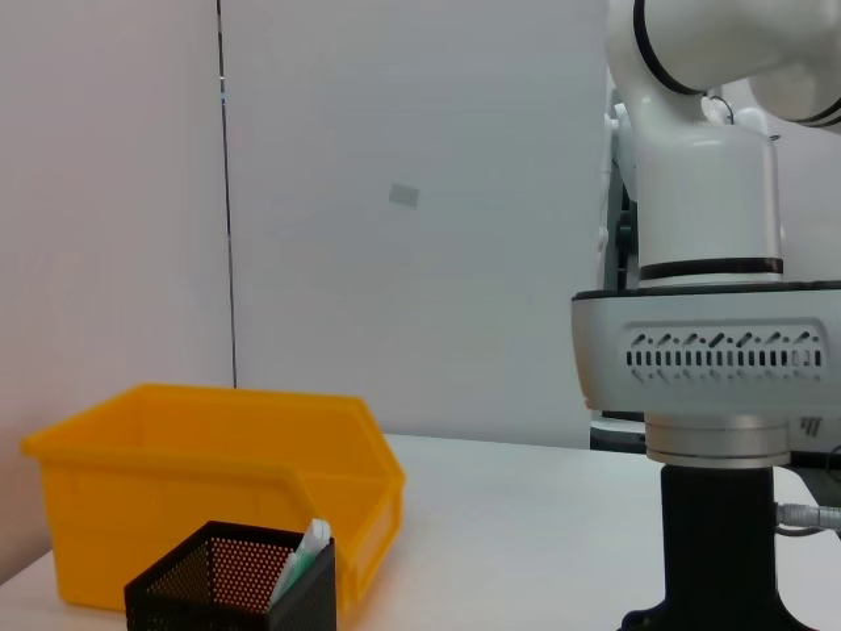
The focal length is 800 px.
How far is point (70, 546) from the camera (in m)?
0.520
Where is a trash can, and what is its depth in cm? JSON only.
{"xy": [210, 481], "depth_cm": 48.1}
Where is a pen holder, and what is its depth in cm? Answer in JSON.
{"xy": [235, 584], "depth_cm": 41.6}
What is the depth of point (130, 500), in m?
0.499
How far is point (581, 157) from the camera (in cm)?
80.2
